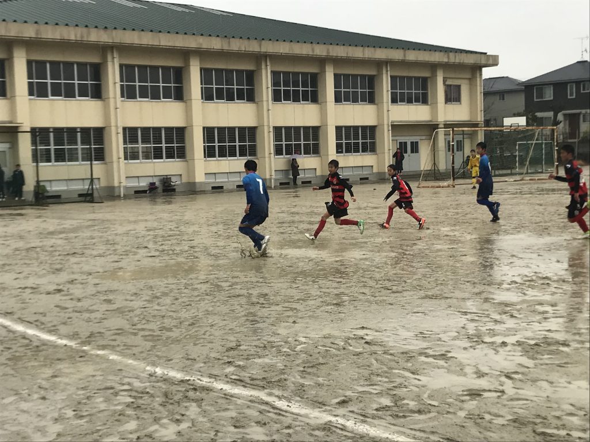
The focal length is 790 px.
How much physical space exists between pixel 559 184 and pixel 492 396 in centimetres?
3119

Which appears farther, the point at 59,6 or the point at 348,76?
the point at 348,76

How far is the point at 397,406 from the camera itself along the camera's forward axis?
199 inches

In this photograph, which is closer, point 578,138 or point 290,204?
point 290,204

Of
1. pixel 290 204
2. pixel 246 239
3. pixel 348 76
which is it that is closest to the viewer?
pixel 246 239

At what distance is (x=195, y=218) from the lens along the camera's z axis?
21672mm

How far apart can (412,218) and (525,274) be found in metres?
9.15

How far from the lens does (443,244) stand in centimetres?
1368

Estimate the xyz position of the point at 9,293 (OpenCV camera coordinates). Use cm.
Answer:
(-365, 93, 1008)

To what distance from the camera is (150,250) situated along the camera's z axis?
1427 centimetres

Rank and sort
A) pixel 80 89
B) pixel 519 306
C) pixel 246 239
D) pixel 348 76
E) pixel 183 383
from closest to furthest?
pixel 183 383, pixel 519 306, pixel 246 239, pixel 80 89, pixel 348 76

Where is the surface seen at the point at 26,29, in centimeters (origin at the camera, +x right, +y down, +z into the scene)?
(-1130, -808, 3312)

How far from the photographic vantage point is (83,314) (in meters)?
8.58

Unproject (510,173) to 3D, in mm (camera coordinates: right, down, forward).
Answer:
(12281, -2713, 44969)

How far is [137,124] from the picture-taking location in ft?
124

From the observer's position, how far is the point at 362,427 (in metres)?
4.68

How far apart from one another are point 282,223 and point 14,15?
22520mm

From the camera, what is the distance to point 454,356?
6.15m

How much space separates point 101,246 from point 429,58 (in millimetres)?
36284

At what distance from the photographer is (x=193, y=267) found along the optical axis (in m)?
11.9

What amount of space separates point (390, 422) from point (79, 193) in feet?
104

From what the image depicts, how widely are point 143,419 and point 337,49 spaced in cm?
4042
